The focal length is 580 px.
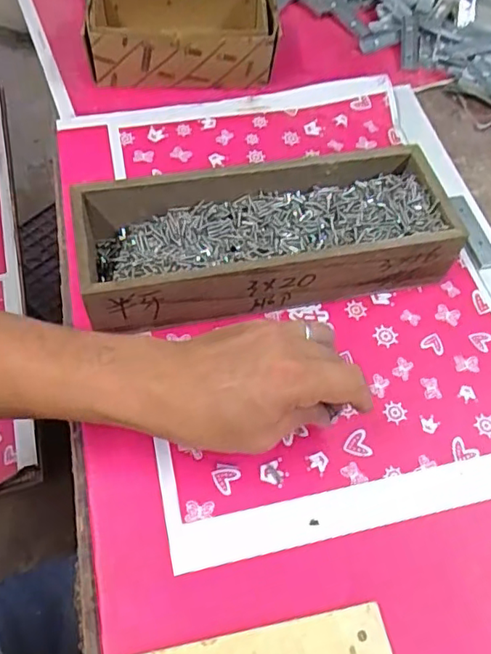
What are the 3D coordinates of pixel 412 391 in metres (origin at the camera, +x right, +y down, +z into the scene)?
(0.122, 0.047, 0.427)

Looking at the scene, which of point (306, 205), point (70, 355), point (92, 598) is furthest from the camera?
point (306, 205)

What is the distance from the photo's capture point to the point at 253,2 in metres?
0.601

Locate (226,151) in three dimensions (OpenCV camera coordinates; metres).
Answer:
(-0.018, -0.168, 0.549)

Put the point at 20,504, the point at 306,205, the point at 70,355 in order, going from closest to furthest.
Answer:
the point at 70,355 < the point at 306,205 < the point at 20,504

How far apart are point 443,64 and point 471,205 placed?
19.9 centimetres

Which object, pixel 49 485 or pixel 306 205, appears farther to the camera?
pixel 49 485

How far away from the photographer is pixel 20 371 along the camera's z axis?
312 millimetres

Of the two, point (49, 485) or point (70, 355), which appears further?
point (49, 485)

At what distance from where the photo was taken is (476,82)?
0.600 meters

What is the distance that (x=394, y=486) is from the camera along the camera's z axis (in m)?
0.388

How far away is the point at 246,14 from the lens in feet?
2.027

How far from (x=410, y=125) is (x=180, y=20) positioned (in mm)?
276

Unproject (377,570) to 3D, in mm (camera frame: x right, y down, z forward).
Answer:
(80, 148, 358)

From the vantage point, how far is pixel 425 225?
433 millimetres

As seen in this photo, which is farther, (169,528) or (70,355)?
(169,528)

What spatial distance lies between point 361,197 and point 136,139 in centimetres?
22.8

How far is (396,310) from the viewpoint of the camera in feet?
1.525

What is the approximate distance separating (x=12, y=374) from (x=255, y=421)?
0.132 meters

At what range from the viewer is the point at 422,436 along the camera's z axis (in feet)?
1.341

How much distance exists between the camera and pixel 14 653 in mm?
409

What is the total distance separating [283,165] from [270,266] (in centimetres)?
10.2

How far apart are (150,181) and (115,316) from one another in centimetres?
11.0
